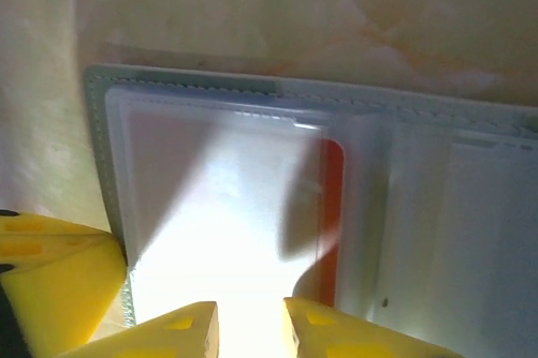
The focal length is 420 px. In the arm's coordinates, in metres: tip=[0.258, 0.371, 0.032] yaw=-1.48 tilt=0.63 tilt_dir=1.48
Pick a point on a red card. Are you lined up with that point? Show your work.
Red card: pixel (330, 220)
Where the gripper would land, going straight down: (275, 294)
Offset right in the image ~ 0.014 m
Offset up in the image ~ 0.024 m
Image right, in the arm's axes = (cos(yaw), sin(yaw)) = (cos(-1.48), sin(-1.48)) = (0.091, -0.996)
Image up, in the arm's axes = (-sin(yaw), cos(yaw)) = (0.996, 0.091)
Move = offset right * image right + offset up * image up = 0.014 * (0.091, -0.996) + 0.024 * (0.996, 0.091) = (0.025, -0.012) m
Target = tip + move = (0.258, 0.371) + (0.025, -0.012) = (0.283, 0.359) m
Distance to move = sqrt(0.025**2 + (-0.012)**2) = 0.028 m
Lined up (within 0.02 m)? 0.028 >= 0.02, so no
